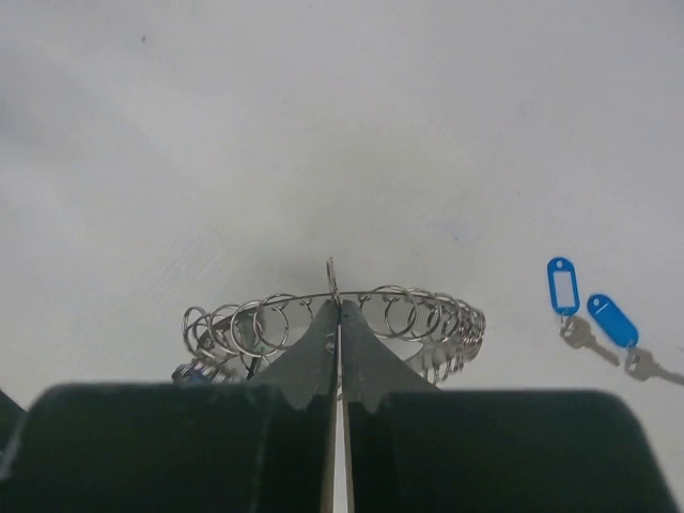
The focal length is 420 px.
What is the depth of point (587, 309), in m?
0.340
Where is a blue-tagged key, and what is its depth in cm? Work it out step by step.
Pixel: (604, 310)
Edge pixels: (591, 296), (634, 345)
Apparent size = √((634 - 591)² + (345 - 296)²) = 65 px
Physical size ≈ 5.1 cm
Depth = focal length · physical size / apparent size = 420 · 5.1 / 65 = 33.0 cm
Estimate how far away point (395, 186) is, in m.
0.348
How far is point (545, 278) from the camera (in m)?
0.342
